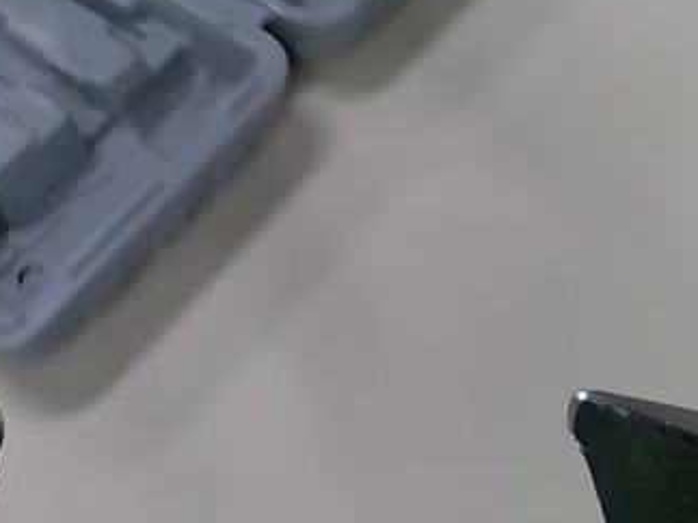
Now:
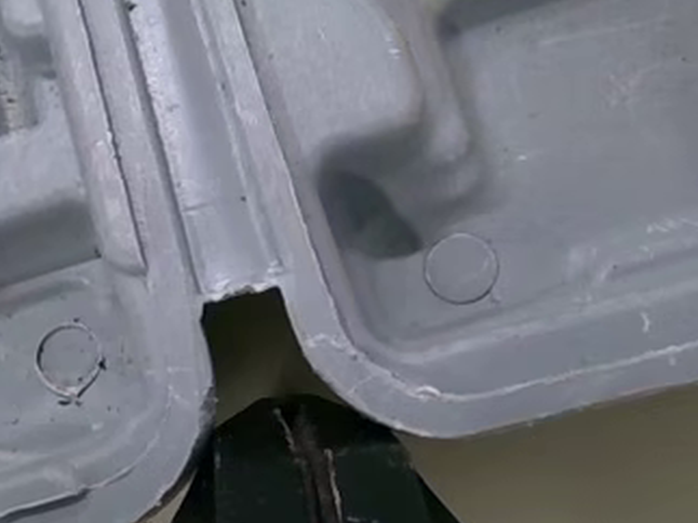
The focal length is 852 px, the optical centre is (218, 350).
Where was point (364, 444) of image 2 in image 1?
on the gripper
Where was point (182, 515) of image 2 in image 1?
on the gripper
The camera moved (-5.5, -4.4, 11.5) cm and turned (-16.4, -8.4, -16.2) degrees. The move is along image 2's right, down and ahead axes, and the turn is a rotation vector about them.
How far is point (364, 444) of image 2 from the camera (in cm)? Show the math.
Same point in image 1: it moves with the camera, so can't triangulate
Estimated depth ~ 8.0 cm
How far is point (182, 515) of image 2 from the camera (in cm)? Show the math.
Same point in image 1: it moves with the camera, so can't triangulate
Estimated depth ~ 7.6 cm
